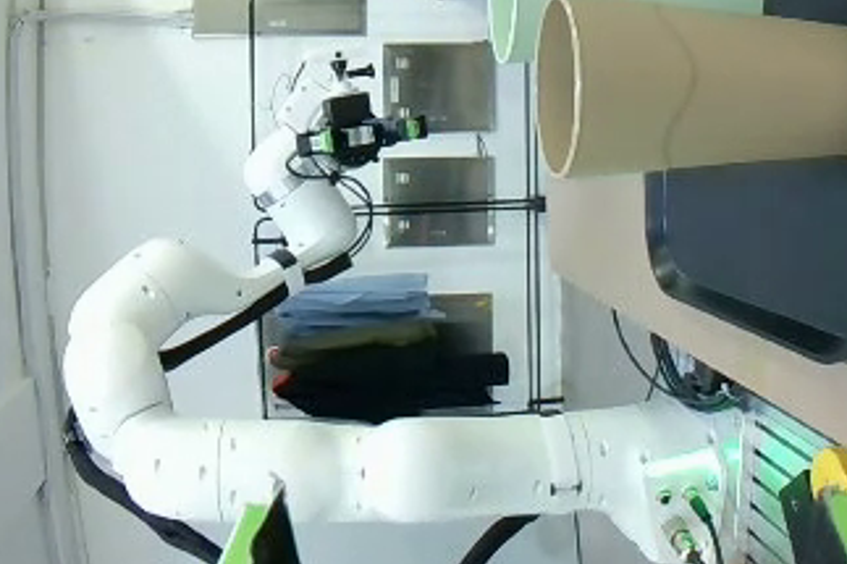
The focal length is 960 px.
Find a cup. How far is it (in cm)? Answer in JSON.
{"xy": [649, 85], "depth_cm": 40.2}
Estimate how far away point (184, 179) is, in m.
4.369
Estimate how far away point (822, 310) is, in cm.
50.7
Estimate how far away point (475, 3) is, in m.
4.632
